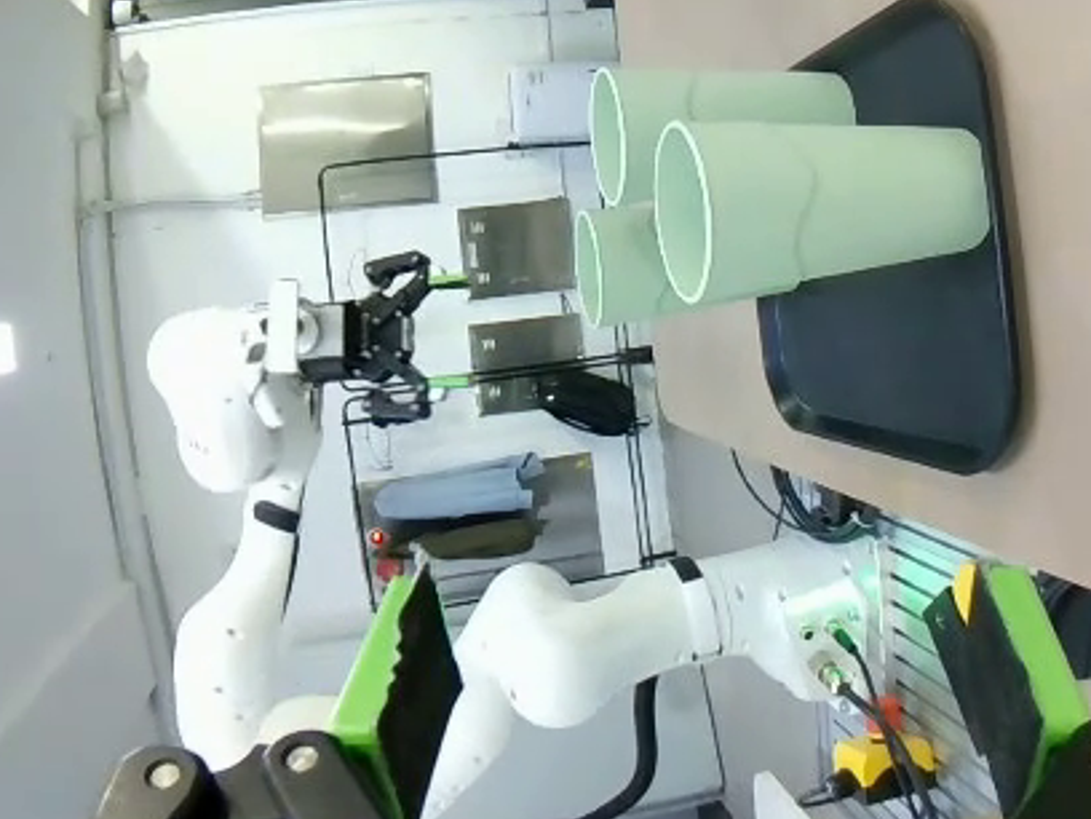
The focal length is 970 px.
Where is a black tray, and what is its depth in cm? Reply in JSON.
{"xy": [891, 362], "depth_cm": 60.7}
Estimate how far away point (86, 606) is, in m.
3.023
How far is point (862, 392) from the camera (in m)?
0.650
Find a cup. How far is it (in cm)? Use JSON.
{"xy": [768, 204], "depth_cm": 42.8}
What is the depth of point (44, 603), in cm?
266.2
